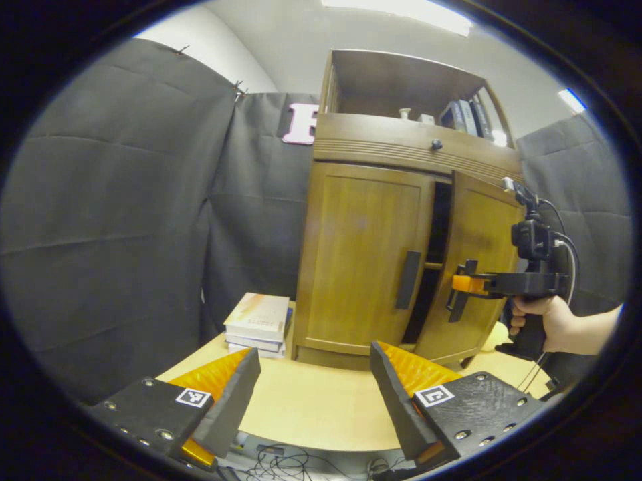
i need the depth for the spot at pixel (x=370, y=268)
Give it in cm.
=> 30.3 centimeters
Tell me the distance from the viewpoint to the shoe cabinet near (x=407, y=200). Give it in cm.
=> 29.0 centimeters
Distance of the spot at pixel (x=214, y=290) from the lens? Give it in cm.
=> 90.8 centimeters
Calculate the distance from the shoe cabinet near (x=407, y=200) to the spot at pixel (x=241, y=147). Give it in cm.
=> 86.3 centimeters
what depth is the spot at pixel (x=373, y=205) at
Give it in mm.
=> 298 millimeters
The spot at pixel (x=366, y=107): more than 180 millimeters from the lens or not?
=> yes
